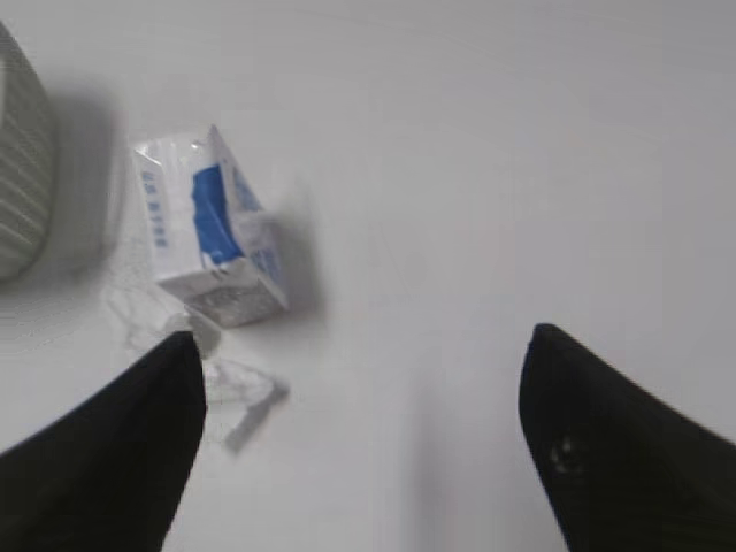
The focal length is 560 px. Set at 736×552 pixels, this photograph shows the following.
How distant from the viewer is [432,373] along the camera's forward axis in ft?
1.004

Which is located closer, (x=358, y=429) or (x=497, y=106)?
(x=358, y=429)

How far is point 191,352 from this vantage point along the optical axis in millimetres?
114

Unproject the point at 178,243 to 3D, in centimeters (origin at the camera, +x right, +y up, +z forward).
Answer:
(-7.5, 0.5, 22.1)

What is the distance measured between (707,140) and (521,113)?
0.109 metres

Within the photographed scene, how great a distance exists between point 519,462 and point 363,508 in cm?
8.3

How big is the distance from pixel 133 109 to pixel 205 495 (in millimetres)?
232

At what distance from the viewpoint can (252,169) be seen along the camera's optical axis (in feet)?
1.121

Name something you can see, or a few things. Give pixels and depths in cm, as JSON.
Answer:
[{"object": "milk", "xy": [208, 225], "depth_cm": 22.1}]

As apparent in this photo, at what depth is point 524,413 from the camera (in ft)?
0.389

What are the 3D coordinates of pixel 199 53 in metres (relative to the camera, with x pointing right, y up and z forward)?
(-0.110, 0.130, 0.365)

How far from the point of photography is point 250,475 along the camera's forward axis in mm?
297

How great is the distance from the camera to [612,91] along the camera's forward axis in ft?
1.144

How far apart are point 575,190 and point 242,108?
0.683 feet

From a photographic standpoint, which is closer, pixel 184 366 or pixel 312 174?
pixel 184 366

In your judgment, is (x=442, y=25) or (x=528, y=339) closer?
(x=528, y=339)

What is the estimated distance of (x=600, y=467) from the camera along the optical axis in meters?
0.086

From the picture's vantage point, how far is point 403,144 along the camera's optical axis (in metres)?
0.343
